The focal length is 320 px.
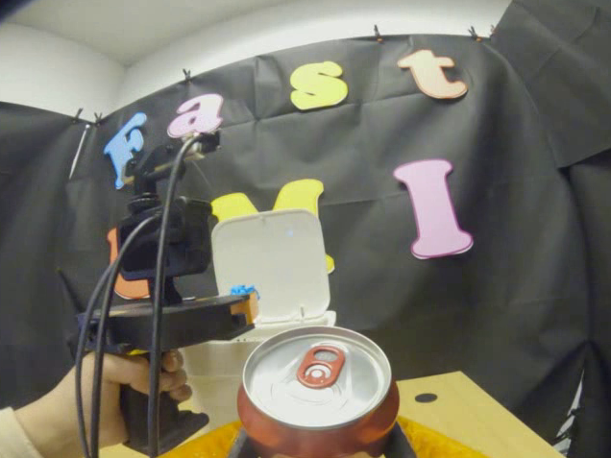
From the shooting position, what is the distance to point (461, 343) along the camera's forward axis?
26.71 inches

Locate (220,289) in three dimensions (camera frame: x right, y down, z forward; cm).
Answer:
(-15.0, 11.5, 51.1)

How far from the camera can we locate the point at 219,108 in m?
1.03

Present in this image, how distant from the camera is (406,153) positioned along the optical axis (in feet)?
2.70

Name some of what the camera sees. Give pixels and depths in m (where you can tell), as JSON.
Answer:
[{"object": "lid", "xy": [273, 266], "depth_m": 0.500}, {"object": "red pop can", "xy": [317, 410], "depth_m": 0.086}, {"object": "paper", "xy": [244, 293]}]

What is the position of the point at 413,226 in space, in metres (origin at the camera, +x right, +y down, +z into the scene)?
(0.278, -0.015, 0.761)

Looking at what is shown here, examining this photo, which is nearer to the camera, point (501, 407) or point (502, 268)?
point (501, 407)

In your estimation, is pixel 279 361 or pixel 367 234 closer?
pixel 279 361

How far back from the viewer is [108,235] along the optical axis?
0.99 m

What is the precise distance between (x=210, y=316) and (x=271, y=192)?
735 millimetres

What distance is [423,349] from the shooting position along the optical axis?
70.2cm

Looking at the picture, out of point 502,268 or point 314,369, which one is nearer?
point 314,369

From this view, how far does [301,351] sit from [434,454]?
0.238ft

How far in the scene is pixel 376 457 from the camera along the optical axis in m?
0.09

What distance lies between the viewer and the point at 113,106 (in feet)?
4.17

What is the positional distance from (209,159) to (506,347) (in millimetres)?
1106

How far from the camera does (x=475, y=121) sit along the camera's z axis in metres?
0.76

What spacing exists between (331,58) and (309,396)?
3.941ft
